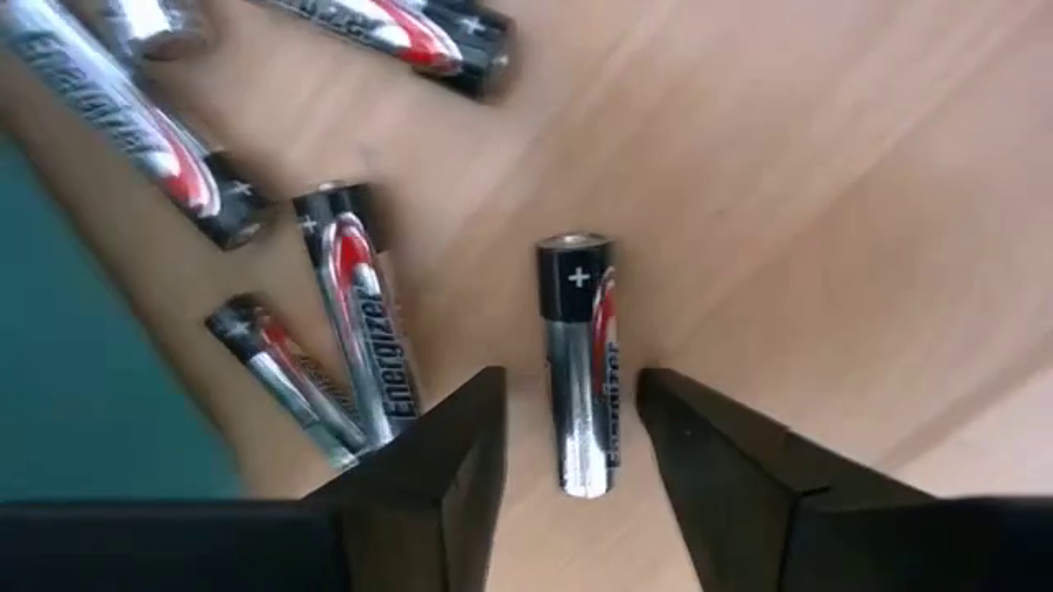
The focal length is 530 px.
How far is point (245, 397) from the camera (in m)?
0.115
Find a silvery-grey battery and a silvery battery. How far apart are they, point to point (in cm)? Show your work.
Silvery-grey battery: pixel (576, 255), depth ≈ 9.0 cm
Silvery battery: pixel (346, 239), depth ≈ 9.3 cm
Gap in the image plane ≈ 4.0 cm
Depth gap = 9.3 - 9.0 = 0.3 cm
Total distance = sqrt(gap in the image plane^2 + depth gap^2) = sqrt(4.0^2 + 0.3^2) = 4.0 cm
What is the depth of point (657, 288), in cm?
10.0
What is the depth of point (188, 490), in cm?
11.0
